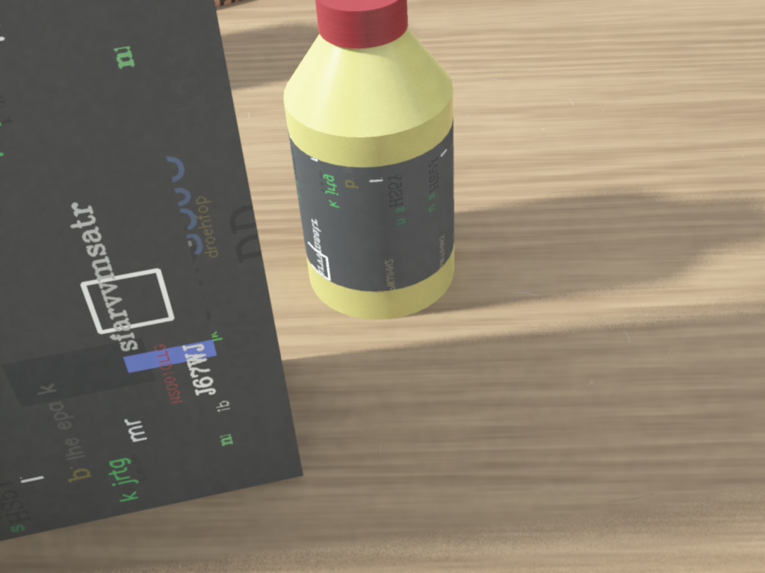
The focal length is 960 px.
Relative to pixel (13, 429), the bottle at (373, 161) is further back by 4.7 cm.
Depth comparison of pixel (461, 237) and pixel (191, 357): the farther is pixel (461, 237).
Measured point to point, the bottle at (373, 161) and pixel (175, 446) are 11.3 cm apart.
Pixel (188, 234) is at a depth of 24.2 cm.
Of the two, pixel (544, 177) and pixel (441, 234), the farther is pixel (544, 177).
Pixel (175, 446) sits 29.4 cm from the camera.
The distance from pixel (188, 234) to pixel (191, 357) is 4.4 cm.
